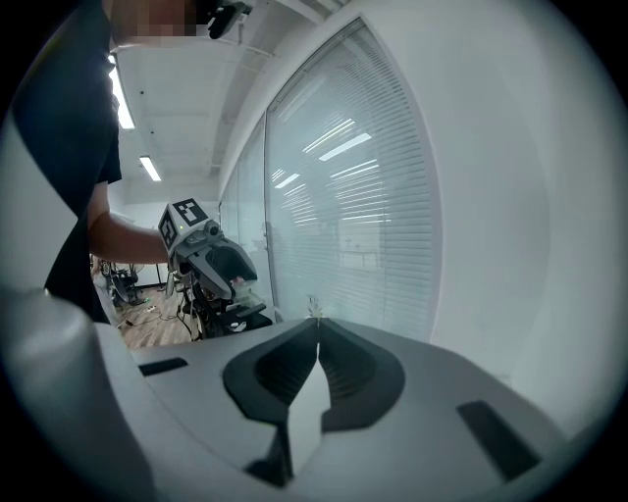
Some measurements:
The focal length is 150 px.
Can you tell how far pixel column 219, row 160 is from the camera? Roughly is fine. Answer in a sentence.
Measured from the camera, pixel column 219, row 160 is 3.42m away.
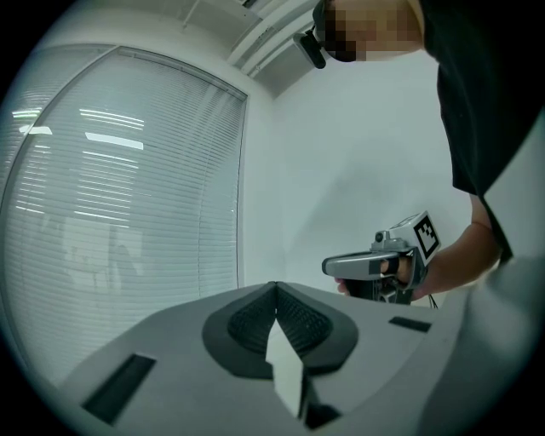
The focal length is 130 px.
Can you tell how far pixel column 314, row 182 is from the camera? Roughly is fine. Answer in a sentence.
Measured from the camera, pixel column 314, row 182 is 0.65m away.
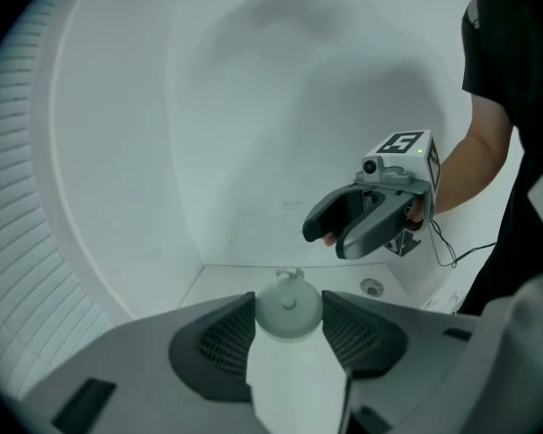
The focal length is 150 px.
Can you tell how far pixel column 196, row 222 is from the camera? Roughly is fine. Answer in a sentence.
Measured from the camera, pixel column 196, row 222 is 0.42m away.
